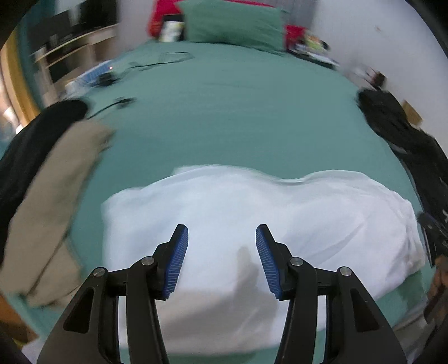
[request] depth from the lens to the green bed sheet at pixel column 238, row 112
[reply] Maybe 33.7 centimetres.
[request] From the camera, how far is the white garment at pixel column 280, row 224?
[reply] 19.0 centimetres from the camera.
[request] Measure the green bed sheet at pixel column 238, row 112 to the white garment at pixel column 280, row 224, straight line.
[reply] 24.6 centimetres
